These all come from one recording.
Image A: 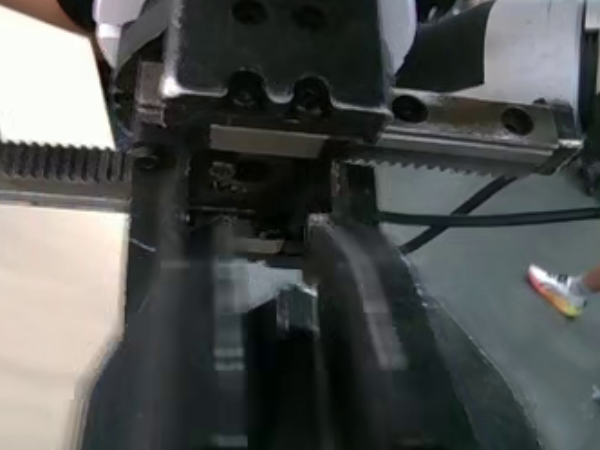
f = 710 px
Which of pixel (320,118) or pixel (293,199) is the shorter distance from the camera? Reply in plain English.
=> Pixel (320,118) is the nearer one.
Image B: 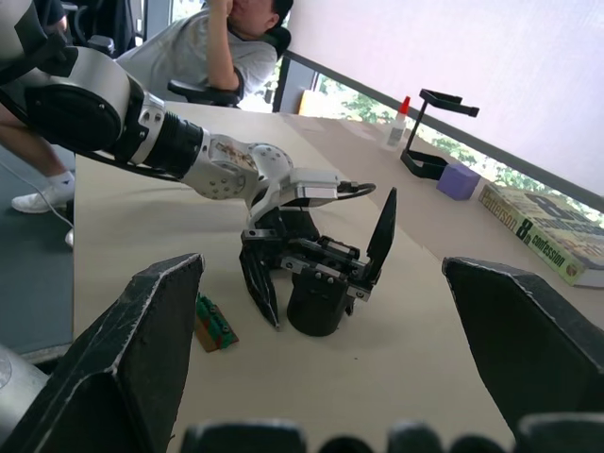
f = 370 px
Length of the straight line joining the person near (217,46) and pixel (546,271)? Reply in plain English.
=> Somewhere around 122.8 cm.
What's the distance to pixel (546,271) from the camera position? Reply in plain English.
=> It's 50.2 cm away.
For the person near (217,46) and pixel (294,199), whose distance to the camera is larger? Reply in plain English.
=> It would be the person near (217,46).
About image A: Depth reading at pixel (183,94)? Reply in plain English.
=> I'd say 10.2 cm.
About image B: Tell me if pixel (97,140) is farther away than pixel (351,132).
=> Nope.
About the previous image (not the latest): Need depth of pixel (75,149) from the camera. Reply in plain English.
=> It's about 13.9 cm away.
